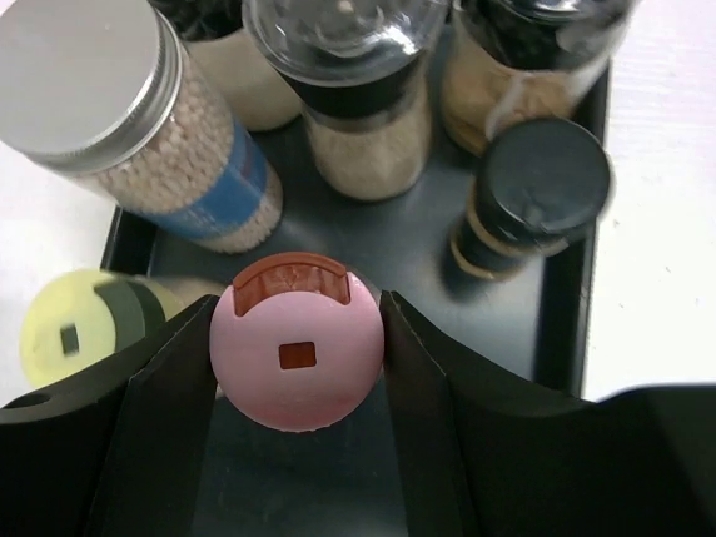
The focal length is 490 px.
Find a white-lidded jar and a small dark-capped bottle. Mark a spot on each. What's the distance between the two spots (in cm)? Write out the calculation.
White-lidded jar: pixel (92, 86), depth ~ 13.3 cm
Small dark-capped bottle: pixel (542, 185), depth ~ 15.1 cm
Difference in the image plane ~ 13.3 cm
Depth difference = 15.1 - 13.3 = 1.8 cm
Distance = sqrt(difference in the image plane**2 + depth difference**2) = sqrt(13.3**2 + 1.8**2) = 13.4 cm
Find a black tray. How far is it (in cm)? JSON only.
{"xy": [328, 481], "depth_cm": 24.2}
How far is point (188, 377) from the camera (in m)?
0.104
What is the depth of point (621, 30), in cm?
17.0
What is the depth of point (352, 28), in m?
0.143
